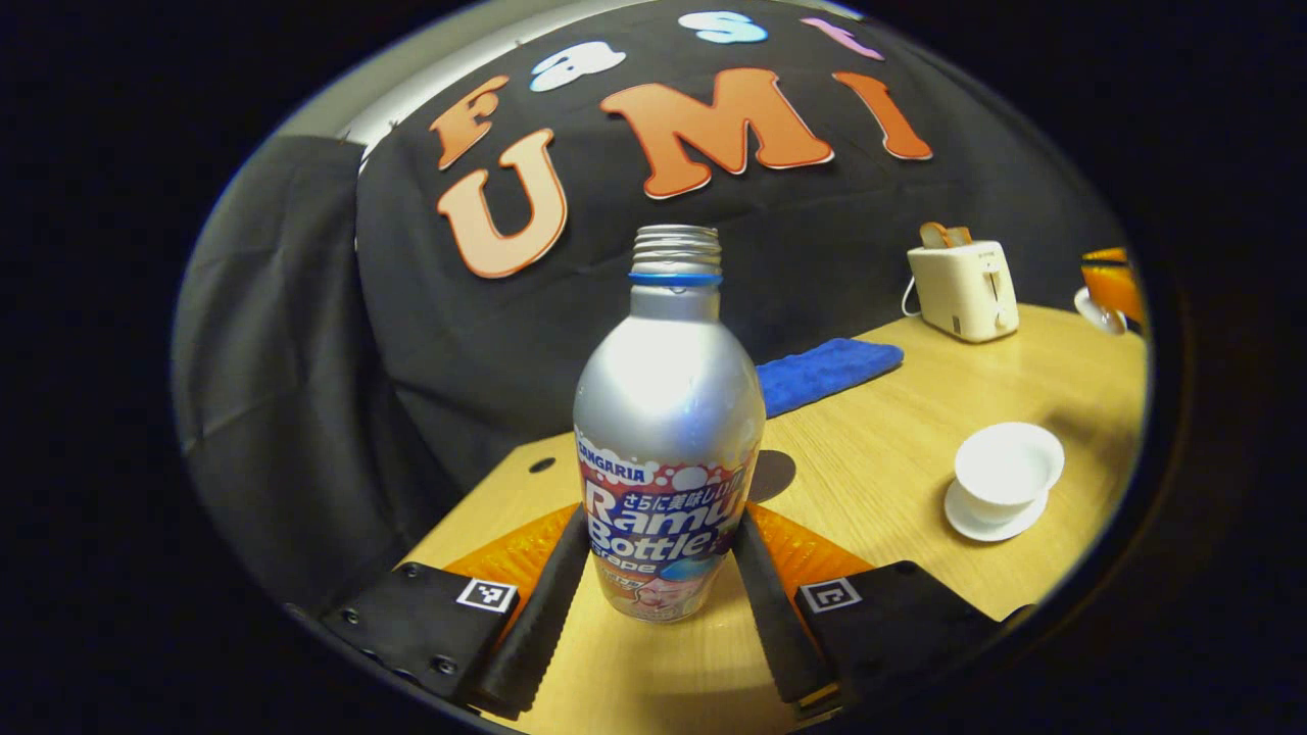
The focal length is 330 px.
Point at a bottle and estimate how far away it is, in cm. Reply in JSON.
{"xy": [669, 414], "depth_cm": 8.4}
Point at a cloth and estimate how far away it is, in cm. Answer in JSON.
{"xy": [841, 363], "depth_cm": 40.9}
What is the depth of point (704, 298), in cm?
9.1
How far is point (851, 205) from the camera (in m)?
0.443
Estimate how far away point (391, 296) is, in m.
0.544
